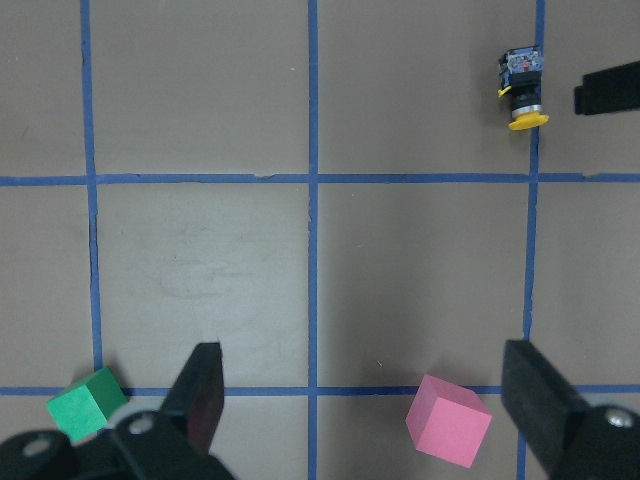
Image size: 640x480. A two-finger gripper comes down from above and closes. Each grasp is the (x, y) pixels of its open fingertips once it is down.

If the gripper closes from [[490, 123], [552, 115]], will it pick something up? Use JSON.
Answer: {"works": true}

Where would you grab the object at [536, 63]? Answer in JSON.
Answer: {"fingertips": [[485, 96], [542, 87]]}

